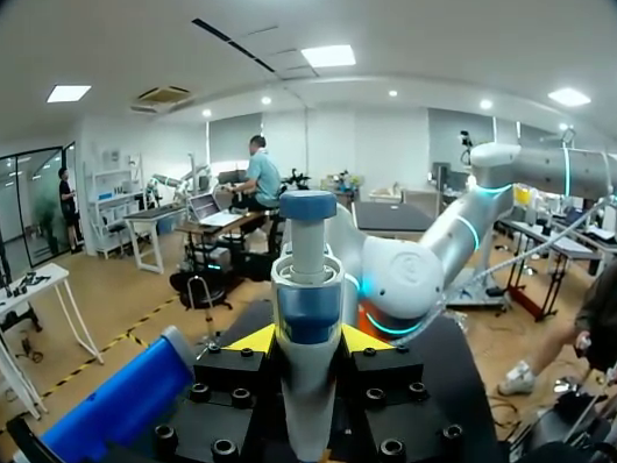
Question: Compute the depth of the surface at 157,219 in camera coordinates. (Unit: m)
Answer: 2.59

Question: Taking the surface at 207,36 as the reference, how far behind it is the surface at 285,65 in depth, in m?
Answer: 1.07

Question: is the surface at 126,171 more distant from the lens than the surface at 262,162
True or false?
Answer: true

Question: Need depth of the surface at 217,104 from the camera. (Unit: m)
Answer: 4.09

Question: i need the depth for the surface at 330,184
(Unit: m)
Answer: 4.19

